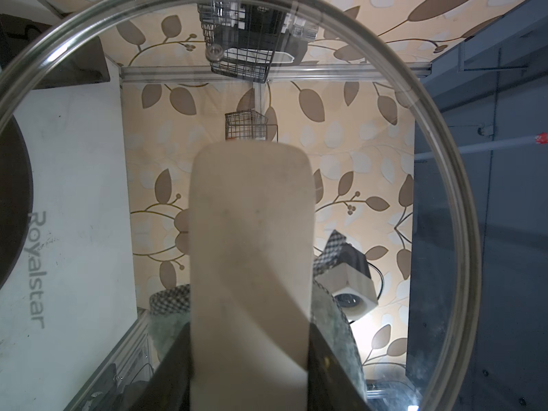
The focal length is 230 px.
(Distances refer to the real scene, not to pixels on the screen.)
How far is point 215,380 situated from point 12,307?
0.455 metres

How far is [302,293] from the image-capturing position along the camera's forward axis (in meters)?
0.079

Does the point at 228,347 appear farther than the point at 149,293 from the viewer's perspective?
No

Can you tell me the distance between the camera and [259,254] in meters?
0.075

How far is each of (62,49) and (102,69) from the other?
21.49 inches

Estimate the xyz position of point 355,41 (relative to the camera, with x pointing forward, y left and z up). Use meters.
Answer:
(0.150, -0.050, 0.097)

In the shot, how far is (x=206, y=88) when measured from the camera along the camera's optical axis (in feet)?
2.363

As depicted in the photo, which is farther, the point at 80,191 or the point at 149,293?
the point at 149,293

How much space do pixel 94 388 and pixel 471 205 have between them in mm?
732

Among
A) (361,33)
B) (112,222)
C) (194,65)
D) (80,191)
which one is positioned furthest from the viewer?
(194,65)

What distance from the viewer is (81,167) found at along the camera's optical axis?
0.458m

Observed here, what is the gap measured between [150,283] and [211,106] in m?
0.600

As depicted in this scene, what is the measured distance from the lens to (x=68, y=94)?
426mm

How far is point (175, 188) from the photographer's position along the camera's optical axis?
2.430 ft

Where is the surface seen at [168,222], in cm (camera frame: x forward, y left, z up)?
(74.8, 36.1, -5.4)

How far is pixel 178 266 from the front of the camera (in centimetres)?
76.6

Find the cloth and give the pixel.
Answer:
(333, 320)

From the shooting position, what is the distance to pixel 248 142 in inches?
2.95
